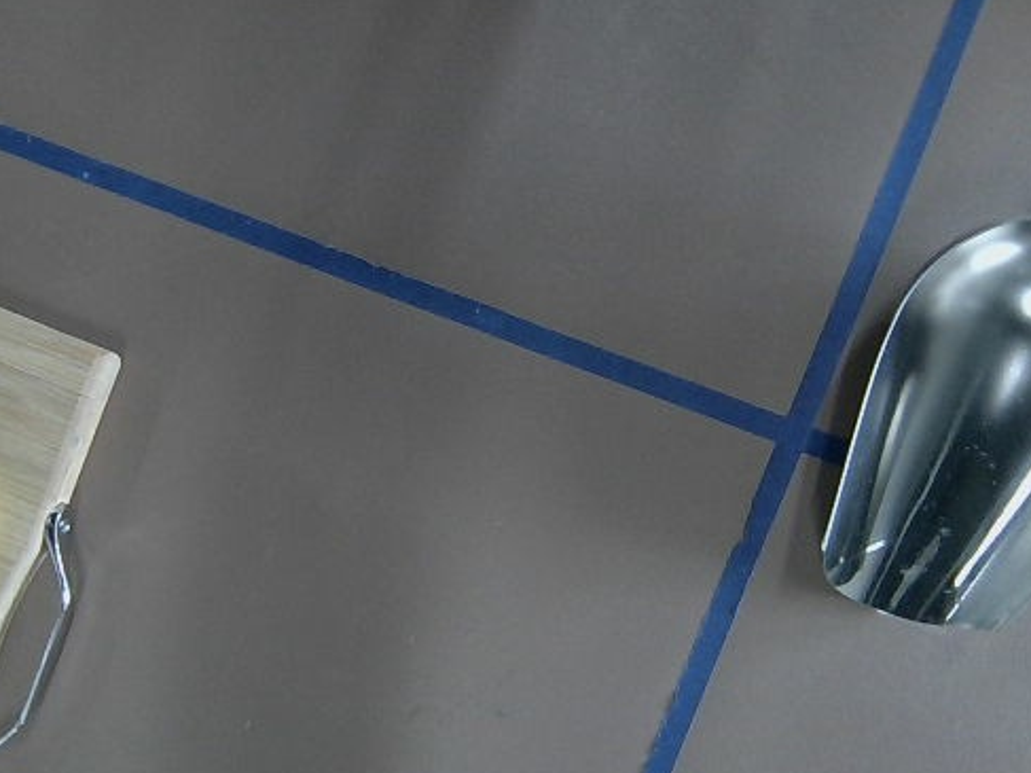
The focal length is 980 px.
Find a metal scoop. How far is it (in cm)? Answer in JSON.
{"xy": [953, 522], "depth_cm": 34.8}
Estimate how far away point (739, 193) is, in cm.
36.6
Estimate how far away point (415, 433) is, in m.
0.377
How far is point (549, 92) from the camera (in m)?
0.371
